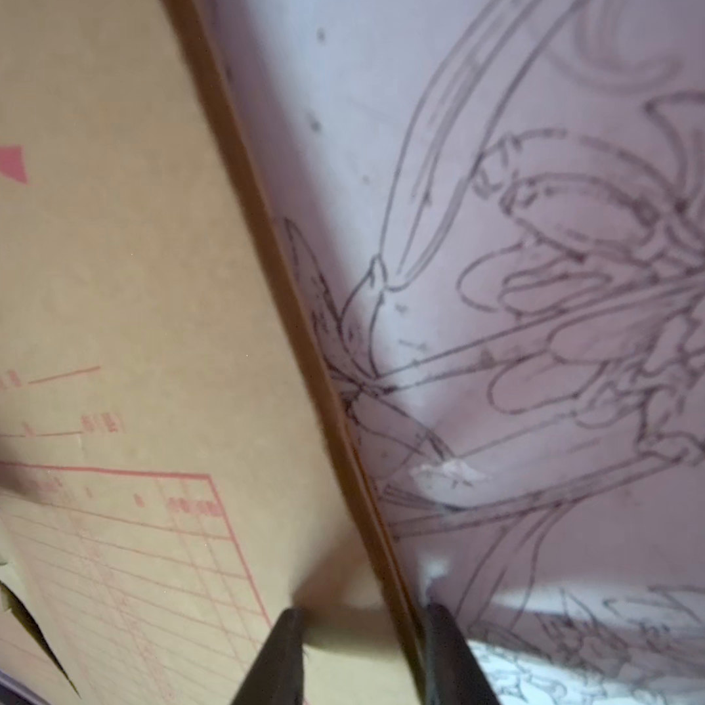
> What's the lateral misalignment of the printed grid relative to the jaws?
Left: 6.9 cm
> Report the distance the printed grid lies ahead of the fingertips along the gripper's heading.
About 3.5 cm
